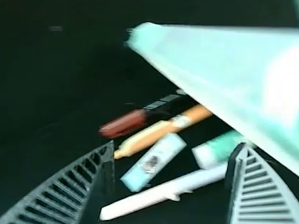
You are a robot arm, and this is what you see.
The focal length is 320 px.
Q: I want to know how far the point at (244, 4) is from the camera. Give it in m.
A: About 0.305 m
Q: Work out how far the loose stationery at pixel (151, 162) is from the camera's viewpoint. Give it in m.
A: About 0.289 m
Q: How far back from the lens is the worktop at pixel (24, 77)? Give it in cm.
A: About 30.5 cm
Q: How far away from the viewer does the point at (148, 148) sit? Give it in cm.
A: About 29.0 cm
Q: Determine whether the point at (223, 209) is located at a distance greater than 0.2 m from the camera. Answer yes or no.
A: Yes
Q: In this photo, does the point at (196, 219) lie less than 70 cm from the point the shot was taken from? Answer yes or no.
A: Yes
